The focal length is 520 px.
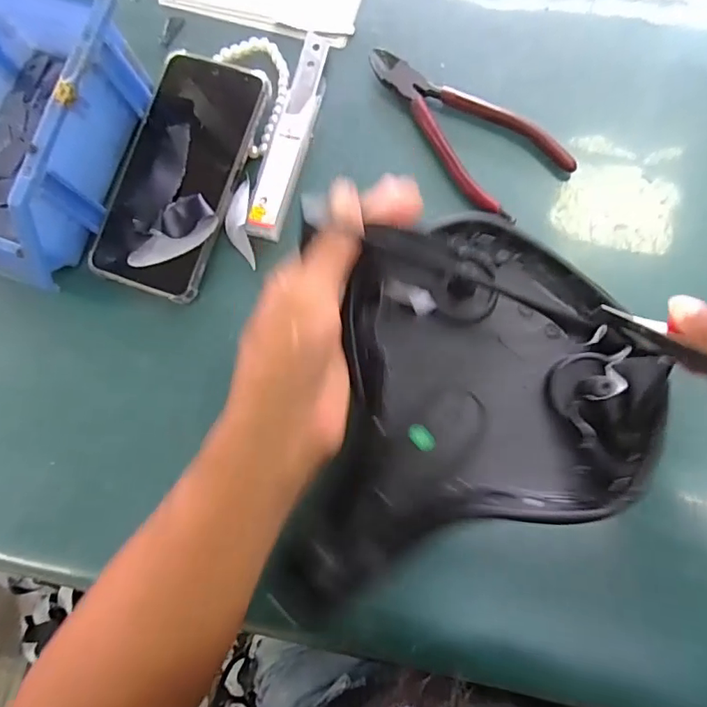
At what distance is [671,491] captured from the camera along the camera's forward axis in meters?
0.37

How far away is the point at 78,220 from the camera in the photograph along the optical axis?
352mm

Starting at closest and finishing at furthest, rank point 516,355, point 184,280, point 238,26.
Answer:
point 516,355, point 184,280, point 238,26

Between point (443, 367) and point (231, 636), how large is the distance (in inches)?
6.95

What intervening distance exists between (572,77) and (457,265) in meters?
0.21

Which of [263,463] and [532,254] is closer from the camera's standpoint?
[263,463]

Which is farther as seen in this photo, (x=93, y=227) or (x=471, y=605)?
(x=471, y=605)

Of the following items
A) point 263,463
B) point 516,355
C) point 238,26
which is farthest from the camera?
point 238,26

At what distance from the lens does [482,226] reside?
0.30 meters

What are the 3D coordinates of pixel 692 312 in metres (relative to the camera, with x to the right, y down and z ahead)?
(0.164, -0.020, 0.245)

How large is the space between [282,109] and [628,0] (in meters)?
0.26

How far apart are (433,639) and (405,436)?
148mm

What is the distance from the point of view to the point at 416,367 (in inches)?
11.30

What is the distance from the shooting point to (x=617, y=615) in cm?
37.3

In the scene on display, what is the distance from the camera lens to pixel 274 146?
362 mm

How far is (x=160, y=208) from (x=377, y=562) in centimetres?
26.2

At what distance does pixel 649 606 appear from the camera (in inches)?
14.25

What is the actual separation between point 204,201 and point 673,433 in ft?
1.22

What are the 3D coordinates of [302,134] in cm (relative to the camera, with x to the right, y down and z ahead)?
(-3.4, -15.0, 36.0)

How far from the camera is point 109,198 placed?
1.218 ft

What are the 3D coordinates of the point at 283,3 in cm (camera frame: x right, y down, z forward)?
(-5.1, -26.0, 39.2)

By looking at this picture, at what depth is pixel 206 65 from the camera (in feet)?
1.21

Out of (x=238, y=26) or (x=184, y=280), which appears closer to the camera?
(x=184, y=280)
